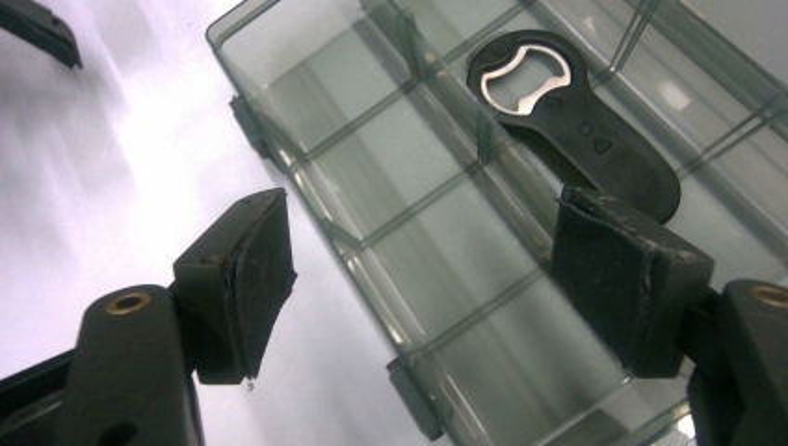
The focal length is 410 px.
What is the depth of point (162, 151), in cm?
20.4
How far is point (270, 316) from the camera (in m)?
0.088
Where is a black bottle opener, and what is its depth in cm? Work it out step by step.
Location: (562, 112)
Endpoints: (492, 39), (670, 216)
Apparent size = √((670 − 492)² + (216 − 39)²) = 251 px
Real size ≈ 9.8 cm
Depth = focal length × real size / apparent size = 410 × 9.8 / 251 = 16.0 cm
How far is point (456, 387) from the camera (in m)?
0.150
